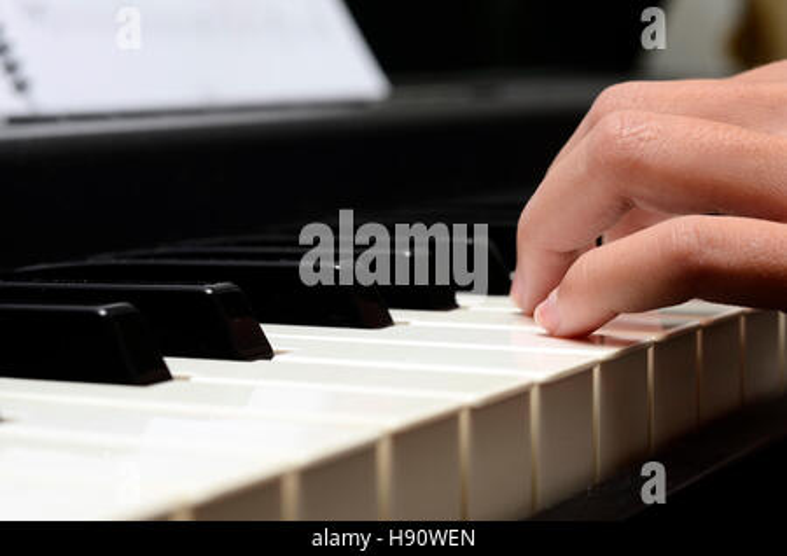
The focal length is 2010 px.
the black piano key at (250,277) width - 1.2 cm
line length the black piano key at (250,277) to the white piano key at (516,343) - 6.2 cm
